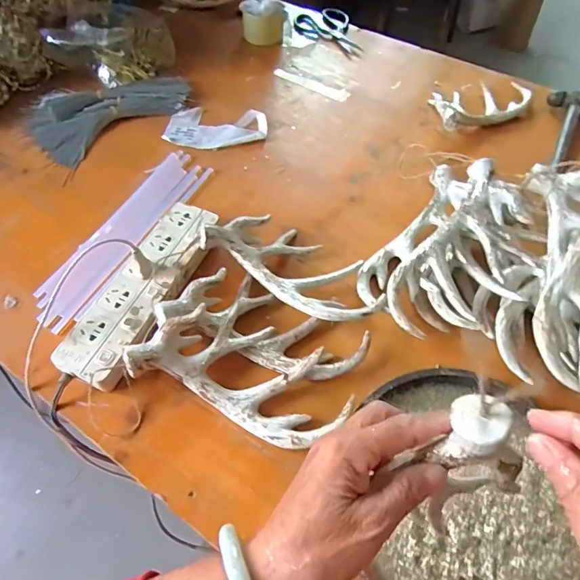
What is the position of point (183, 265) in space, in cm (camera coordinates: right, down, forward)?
(-13.0, -3.0, 55.3)

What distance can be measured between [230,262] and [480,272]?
31.2cm

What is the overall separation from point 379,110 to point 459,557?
0.680 m

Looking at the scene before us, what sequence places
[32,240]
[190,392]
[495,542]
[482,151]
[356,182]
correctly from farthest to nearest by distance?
[482,151] → [356,182] → [32,240] → [190,392] → [495,542]

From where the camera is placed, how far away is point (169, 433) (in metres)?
0.466

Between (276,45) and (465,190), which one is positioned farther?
(276,45)

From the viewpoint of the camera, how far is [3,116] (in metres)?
0.777

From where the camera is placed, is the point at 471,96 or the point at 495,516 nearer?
the point at 495,516

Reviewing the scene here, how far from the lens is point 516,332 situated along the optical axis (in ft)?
1.671

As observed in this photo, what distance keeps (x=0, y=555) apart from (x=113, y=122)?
0.913 m

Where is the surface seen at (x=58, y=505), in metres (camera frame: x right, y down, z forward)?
(-0.508, 0.473, 0.997)

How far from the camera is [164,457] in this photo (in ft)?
1.479

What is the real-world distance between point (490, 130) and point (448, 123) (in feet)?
0.486

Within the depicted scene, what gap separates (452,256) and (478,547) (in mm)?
322

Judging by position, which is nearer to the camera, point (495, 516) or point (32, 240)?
point (495, 516)

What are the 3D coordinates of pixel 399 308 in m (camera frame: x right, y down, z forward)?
(0.123, 0.021, 0.509)

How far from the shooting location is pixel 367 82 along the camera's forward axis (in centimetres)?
87.1

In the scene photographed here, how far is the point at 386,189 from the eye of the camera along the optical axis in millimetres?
682

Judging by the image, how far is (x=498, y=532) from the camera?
405 mm

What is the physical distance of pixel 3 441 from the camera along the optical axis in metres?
1.078

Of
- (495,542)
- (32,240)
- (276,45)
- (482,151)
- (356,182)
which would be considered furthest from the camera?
(276,45)

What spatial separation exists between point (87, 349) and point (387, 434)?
35.4 centimetres

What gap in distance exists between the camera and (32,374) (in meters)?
0.493
